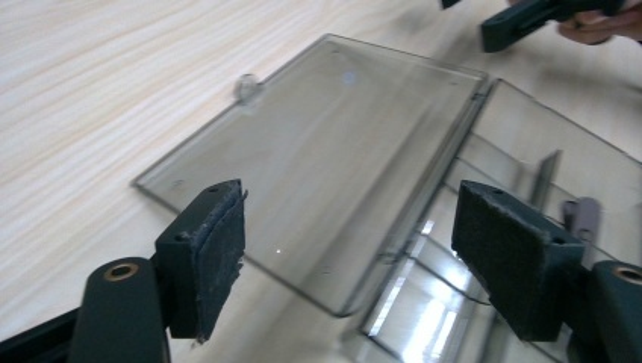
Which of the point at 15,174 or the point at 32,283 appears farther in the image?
the point at 15,174

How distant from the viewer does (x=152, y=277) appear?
0.192 ft

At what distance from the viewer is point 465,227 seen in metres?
0.091

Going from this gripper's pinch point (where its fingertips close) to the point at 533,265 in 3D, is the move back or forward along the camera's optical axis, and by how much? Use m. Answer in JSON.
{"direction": "back", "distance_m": 0.045}

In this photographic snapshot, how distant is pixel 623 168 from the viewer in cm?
25.9

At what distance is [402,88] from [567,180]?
137 millimetres

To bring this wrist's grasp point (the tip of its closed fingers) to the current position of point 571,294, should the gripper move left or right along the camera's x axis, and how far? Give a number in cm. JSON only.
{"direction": "right", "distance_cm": 4.0}

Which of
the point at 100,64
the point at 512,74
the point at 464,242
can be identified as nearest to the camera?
the point at 464,242

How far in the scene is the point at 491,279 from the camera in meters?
0.081

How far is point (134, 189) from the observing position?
6.59 inches

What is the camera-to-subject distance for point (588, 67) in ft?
1.078

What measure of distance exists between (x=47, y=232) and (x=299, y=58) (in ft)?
0.606

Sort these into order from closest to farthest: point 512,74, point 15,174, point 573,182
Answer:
point 15,174
point 573,182
point 512,74

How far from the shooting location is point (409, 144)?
8.79 inches

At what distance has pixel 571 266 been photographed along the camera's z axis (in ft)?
0.212

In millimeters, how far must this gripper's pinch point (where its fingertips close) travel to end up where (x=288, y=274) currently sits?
67

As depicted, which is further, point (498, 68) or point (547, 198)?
point (498, 68)

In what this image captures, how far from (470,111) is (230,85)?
180 mm

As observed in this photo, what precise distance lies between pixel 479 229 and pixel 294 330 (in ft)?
0.330

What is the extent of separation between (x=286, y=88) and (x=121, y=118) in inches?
4.04

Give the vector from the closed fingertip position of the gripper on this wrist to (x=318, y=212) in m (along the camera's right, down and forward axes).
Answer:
(-0.011, 0.010, 0.069)

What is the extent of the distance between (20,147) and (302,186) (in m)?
0.146

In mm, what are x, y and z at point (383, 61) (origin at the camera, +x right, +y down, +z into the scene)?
(50, -97, 263)

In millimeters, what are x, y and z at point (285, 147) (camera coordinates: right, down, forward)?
(-22, -21, 201)

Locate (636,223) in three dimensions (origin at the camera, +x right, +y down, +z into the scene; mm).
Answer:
(222, 29, 230)

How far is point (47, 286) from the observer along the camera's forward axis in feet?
0.454

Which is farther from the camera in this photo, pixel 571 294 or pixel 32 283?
pixel 32 283
